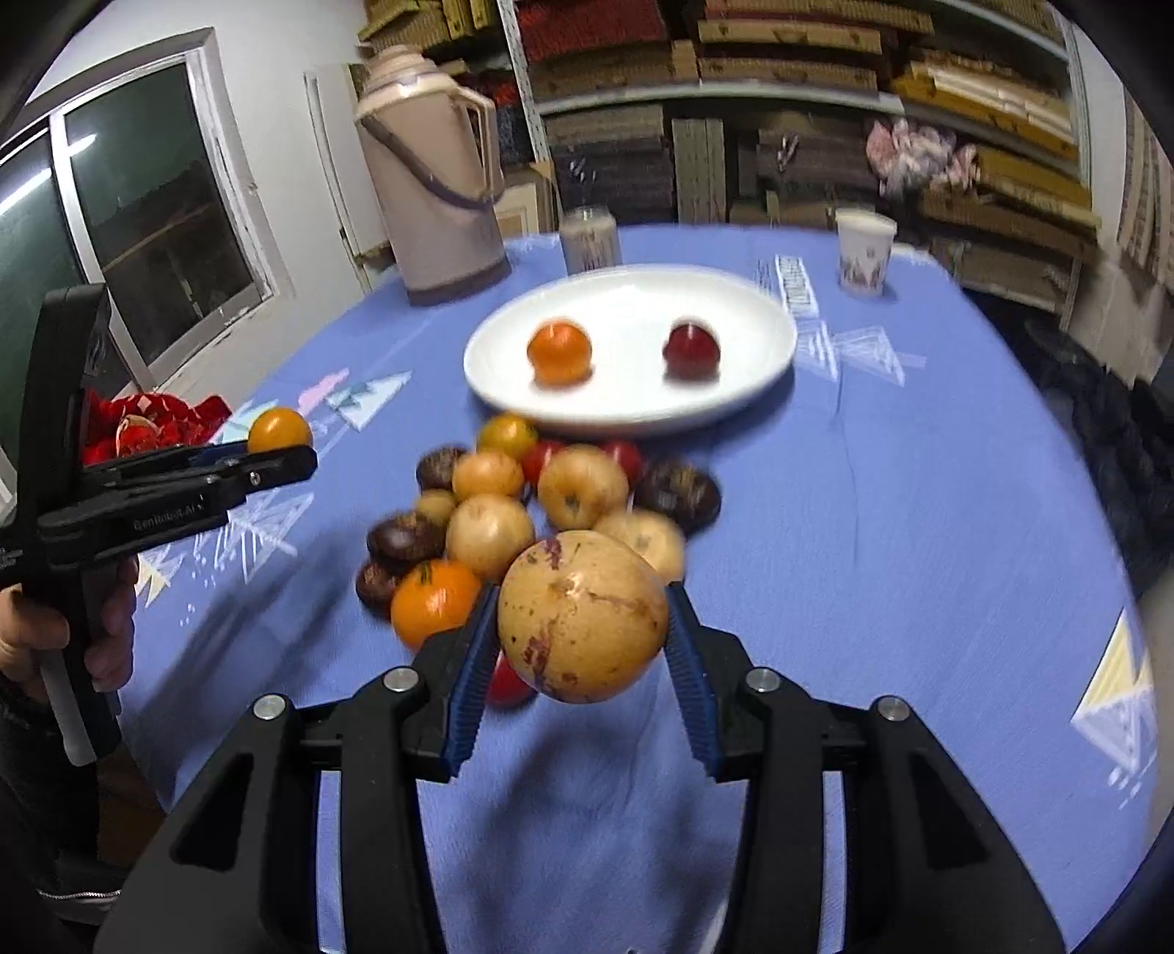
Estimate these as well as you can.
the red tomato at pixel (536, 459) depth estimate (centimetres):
25.0
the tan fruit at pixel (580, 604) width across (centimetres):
4.1
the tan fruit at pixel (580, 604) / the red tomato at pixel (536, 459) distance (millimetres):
160
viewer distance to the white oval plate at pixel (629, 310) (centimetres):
40.7
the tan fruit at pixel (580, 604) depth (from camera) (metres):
0.098
